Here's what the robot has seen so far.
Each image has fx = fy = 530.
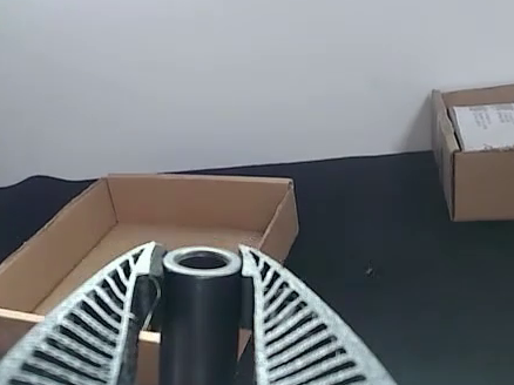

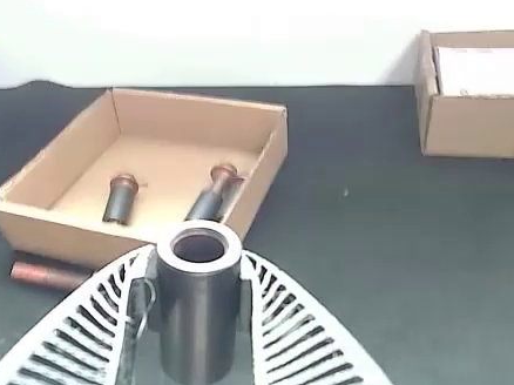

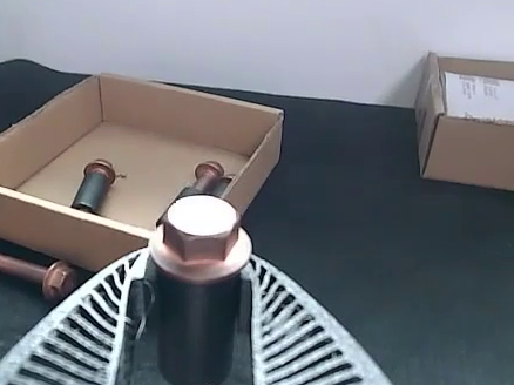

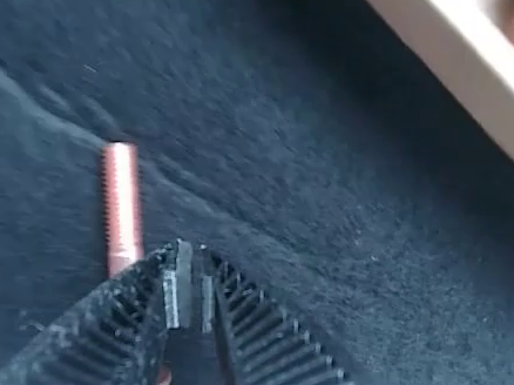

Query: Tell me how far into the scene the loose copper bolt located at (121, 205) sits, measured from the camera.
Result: 14.5 centimetres
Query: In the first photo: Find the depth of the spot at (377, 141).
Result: 46.3 centimetres
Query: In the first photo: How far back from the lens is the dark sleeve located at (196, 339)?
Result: 12.1 centimetres
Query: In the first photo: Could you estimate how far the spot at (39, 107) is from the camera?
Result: 48.7 centimetres
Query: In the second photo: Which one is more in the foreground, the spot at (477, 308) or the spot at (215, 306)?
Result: the spot at (215, 306)
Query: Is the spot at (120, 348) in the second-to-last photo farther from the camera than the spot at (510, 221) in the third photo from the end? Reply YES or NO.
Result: NO
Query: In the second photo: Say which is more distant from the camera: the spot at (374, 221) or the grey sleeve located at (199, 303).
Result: the spot at (374, 221)
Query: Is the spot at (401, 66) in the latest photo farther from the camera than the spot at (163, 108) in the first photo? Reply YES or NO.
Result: NO
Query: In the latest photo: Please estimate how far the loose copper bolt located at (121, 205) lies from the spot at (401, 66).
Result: 8.5 centimetres
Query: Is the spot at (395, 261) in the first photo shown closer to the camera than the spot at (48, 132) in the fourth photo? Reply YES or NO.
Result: NO
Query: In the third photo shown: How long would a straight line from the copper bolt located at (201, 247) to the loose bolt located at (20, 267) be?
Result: 20.5 centimetres
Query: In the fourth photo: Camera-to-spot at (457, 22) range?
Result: 10.7 centimetres
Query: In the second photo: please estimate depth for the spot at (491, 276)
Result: 32.3 centimetres
